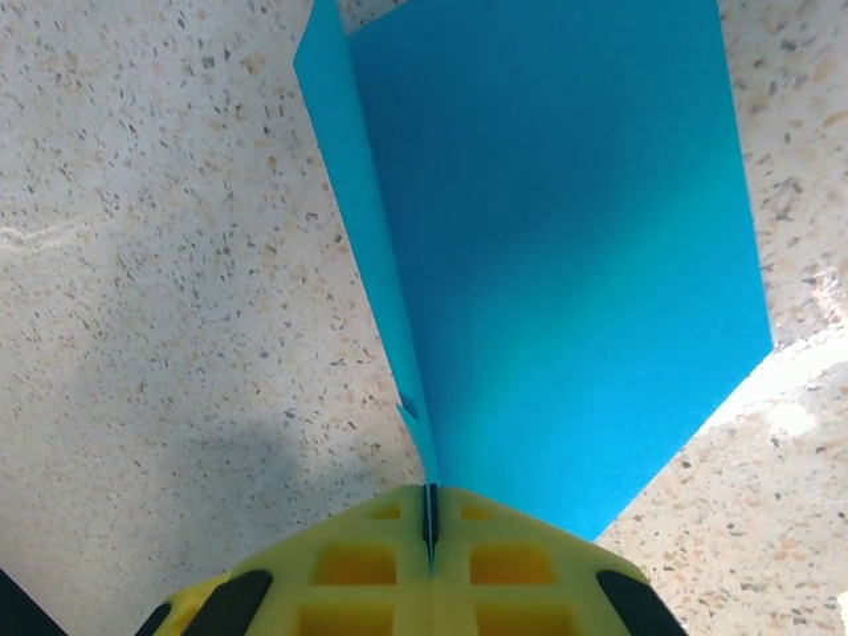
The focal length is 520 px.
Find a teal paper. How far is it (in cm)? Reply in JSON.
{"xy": [534, 159], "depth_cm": 11.9}
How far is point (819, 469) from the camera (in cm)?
12.3
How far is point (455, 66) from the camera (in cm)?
11.8
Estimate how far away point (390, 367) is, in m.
0.168
